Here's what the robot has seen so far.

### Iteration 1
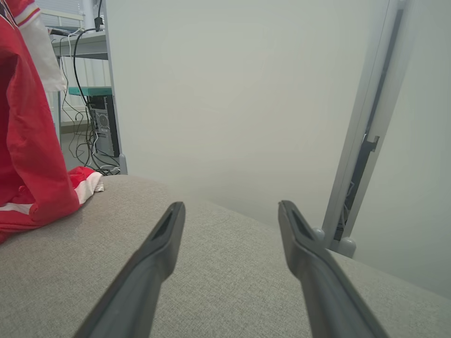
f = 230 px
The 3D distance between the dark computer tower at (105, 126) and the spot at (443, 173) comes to 167 centimetres.
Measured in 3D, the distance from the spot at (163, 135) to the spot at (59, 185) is 60 centimetres.
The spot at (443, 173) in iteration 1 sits 43 centimetres from the camera.

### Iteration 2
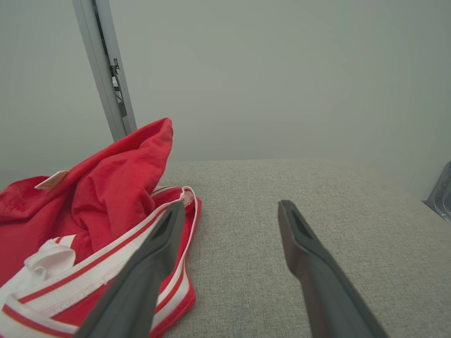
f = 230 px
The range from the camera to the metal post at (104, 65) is 57 centimetres.
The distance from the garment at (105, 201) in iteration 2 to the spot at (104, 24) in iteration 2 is 51 centimetres.

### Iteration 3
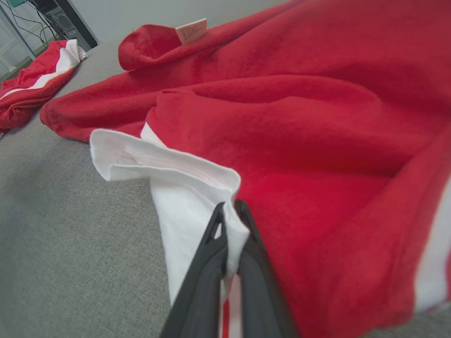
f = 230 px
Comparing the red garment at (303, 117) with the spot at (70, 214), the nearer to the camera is the red garment at (303, 117).
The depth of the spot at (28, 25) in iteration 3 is 180 centimetres.
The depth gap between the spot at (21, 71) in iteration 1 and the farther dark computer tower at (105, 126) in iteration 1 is 129 centimetres.
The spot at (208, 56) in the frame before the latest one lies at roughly 56 centimetres from the camera.
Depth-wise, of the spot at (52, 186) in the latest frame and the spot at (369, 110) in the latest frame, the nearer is the spot at (369, 110) in the latest frame.
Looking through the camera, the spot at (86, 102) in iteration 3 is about 23 centimetres away.
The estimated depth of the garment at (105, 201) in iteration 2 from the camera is 20 centimetres.
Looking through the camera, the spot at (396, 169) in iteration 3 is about 11 centimetres away.
